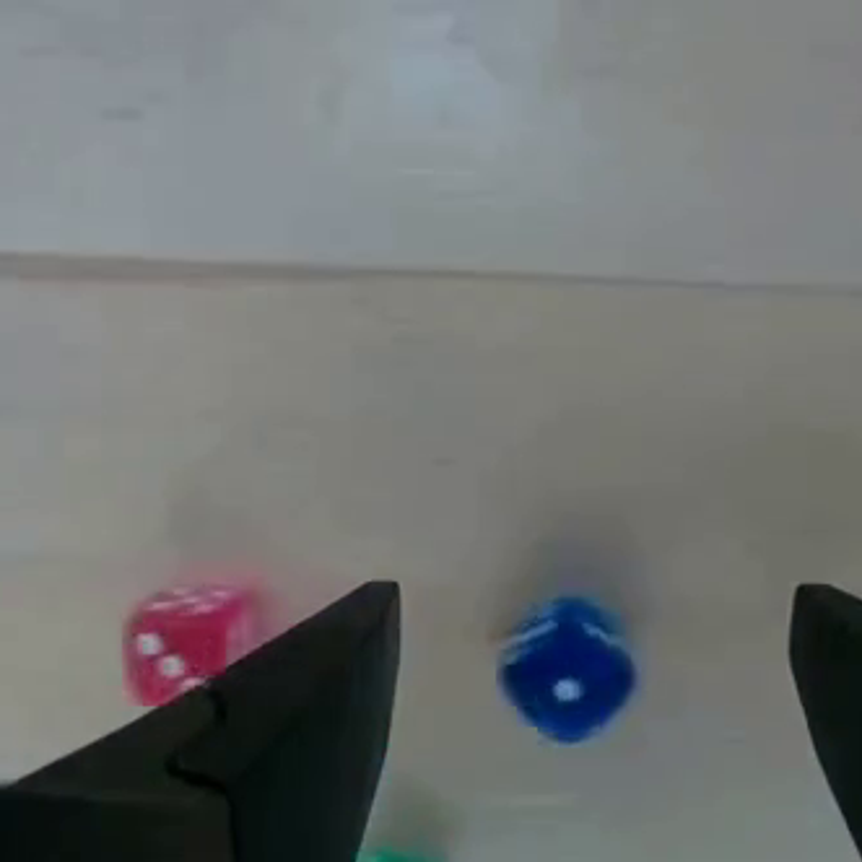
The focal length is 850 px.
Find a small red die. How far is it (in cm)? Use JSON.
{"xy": [185, 640], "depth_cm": 11.1}
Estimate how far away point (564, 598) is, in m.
0.119
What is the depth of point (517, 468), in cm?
11.6
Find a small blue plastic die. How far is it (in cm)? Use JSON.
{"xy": [569, 668], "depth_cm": 10.9}
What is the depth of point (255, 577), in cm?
12.2
